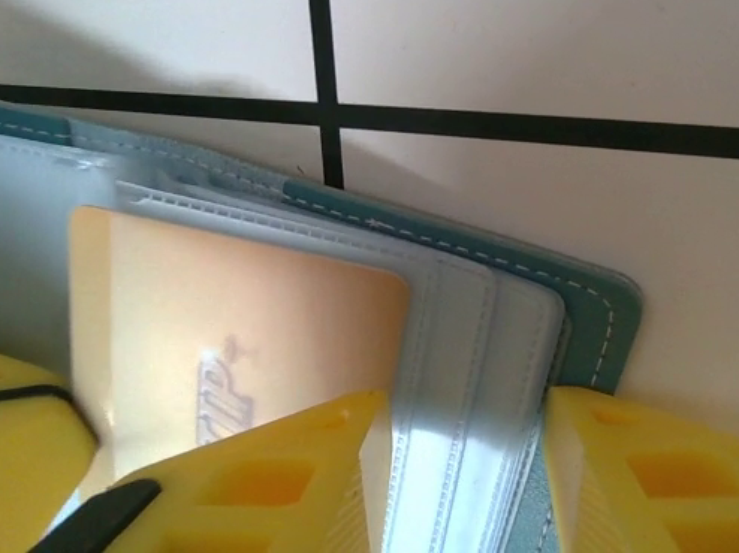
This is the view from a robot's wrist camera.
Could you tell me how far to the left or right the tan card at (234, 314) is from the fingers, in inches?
1.5 in left or so.
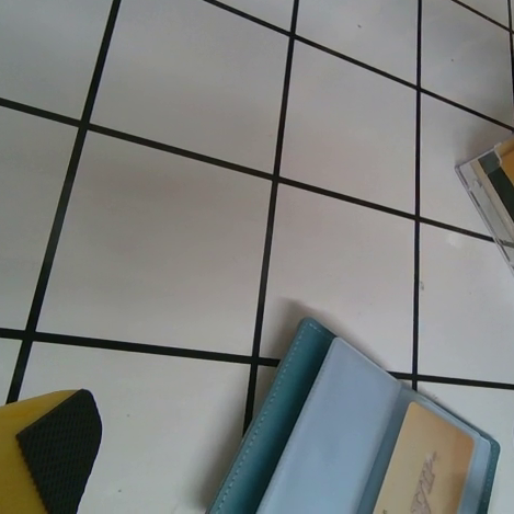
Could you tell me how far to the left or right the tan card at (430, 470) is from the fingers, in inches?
2.6 in right or so.
